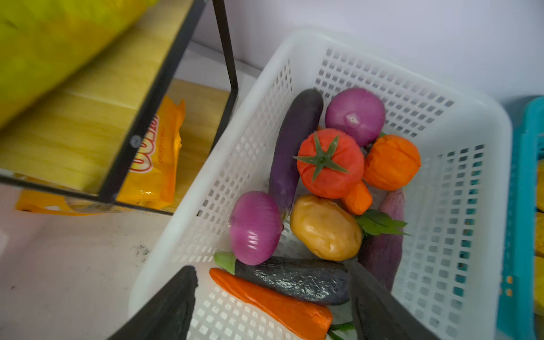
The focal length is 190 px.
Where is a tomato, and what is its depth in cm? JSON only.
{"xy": [331, 170], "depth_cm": 20.2}
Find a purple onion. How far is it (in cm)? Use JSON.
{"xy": [255, 225], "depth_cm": 19.5}
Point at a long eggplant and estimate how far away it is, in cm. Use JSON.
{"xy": [308, 280], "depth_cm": 20.9}
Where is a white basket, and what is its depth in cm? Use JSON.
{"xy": [454, 122], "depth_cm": 23.6}
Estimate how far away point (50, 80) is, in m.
0.102
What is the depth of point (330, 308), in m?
0.216
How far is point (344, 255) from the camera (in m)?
0.216
